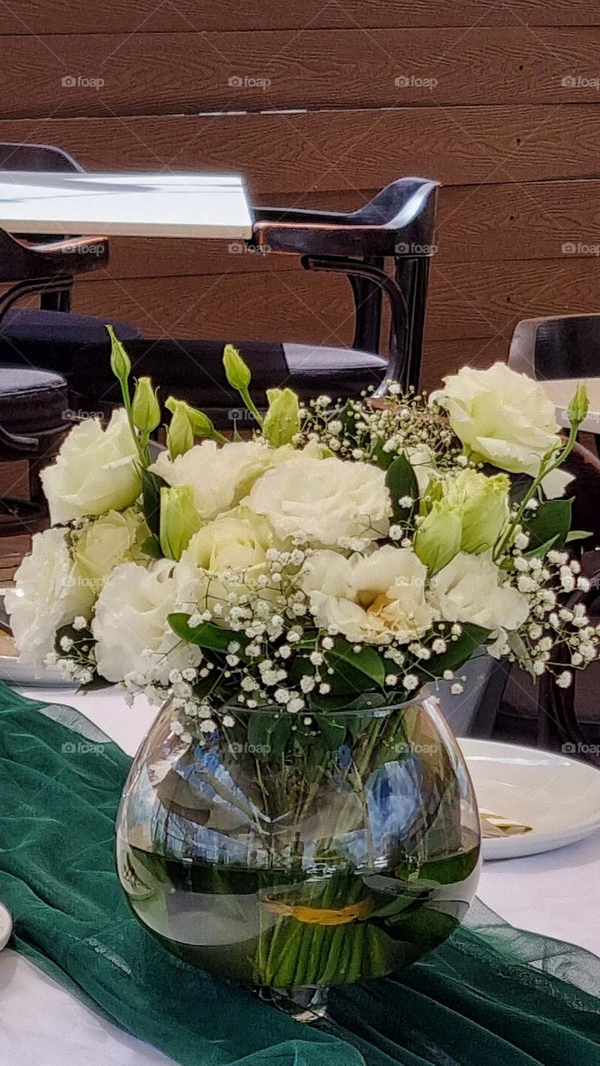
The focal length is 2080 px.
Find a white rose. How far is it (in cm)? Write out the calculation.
Location: (323, 500)
Edges: (249, 495), (390, 505)
Apparent span = √((390 - 249)² + (505 - 495)²) = 141 px
Real span ≈ 8.2 cm
Depth = focal length · real span / apparent span = 2080 · 8.2 / 141 = 121.0 cm
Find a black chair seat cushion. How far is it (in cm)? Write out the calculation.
Location: (212, 381)
Edges: (72, 376), (384, 369)
Apparent span = √((384 - 72)² + (376 - 369)²) = 312 px
Real span ≈ 42.5 cm
Depth = focal length · real span / apparent span = 2080 · 42.5 / 312 = 283.3 cm
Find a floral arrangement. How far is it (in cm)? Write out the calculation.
Location: (306, 650)
Edges: (252, 979), (342, 404)
Apparent span = √((342 - 252)² + (979 - 404)²) = 582 px
Real span ≈ 34.8 cm
Depth = focal length · real span / apparent span = 2080 · 34.8 / 582 = 124.4 cm
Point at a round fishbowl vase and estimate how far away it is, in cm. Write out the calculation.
Location: (299, 844)
Edges: (117, 853), (478, 837)
Apparent span = √((478 - 117)² + (853 - 837)²) = 361 px
Real span ≈ 21.8 cm
Depth = focal length · real span / apparent span = 2080 · 21.8 / 361 = 125.6 cm
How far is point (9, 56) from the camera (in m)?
3.707
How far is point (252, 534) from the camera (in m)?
1.212
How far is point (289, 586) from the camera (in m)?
1.213
